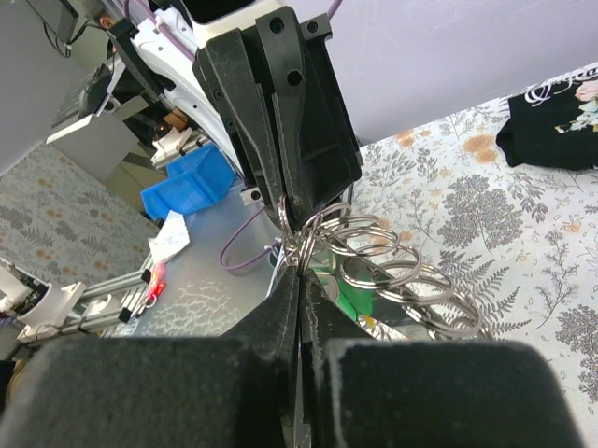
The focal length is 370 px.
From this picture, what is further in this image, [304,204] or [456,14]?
[456,14]

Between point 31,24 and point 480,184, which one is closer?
point 480,184

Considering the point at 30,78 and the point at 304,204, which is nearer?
the point at 304,204

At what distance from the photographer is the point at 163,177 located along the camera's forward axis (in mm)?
2910

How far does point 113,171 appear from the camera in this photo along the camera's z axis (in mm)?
2487

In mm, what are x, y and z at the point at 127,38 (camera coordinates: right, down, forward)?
(-201, -218, 416)

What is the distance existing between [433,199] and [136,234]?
2249 mm

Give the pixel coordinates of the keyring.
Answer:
(388, 271)

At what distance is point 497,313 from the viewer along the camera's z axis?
40.0cm

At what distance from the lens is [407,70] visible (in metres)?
0.709

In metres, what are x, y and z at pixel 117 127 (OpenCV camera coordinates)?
(-1.314, -0.717, 2.577)

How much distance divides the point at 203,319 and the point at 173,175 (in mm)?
553

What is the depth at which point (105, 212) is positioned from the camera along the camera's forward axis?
7.459 feet

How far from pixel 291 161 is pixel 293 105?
3.5cm

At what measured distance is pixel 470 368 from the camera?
33mm

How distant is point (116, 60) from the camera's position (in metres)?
0.747

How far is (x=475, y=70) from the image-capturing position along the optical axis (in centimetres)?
68.5

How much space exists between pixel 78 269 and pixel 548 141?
222.6 cm
